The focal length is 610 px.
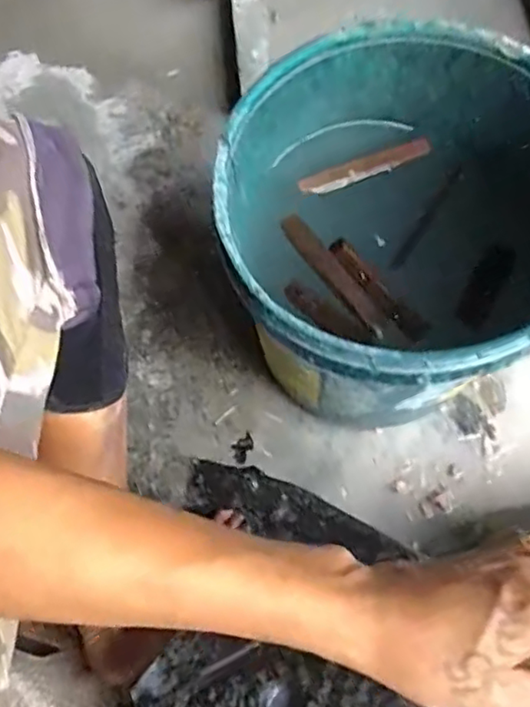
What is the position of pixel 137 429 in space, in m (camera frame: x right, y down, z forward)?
(-0.155, 0.091, 0.735)

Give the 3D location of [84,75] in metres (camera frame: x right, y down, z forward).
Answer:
(-0.274, -0.420, 0.913)

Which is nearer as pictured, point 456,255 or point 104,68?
point 456,255

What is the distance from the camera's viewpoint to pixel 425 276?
0.593 meters

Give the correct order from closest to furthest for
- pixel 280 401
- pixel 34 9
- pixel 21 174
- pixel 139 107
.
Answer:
pixel 21 174
pixel 280 401
pixel 139 107
pixel 34 9

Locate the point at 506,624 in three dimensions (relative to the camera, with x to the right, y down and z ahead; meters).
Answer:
(0.111, 0.124, 0.287)

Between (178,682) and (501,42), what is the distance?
56.3 centimetres

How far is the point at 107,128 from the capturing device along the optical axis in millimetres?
882

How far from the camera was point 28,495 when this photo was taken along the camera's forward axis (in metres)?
0.278

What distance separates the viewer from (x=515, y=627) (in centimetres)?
28.6

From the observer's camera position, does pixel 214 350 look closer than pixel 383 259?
No

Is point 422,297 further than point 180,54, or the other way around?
point 180,54

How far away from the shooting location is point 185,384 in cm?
75.2

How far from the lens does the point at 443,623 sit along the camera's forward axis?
0.949 ft

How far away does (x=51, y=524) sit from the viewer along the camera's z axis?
27.9 cm

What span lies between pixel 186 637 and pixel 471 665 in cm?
23.9

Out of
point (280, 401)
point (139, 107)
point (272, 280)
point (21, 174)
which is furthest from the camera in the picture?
point (139, 107)

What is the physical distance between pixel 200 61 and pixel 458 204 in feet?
1.739

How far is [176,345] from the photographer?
2.513ft

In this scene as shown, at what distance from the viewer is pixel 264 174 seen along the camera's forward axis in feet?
1.898

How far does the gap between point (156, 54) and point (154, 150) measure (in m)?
0.211

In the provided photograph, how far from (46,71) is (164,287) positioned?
0.428 metres

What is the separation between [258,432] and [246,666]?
12.59 inches
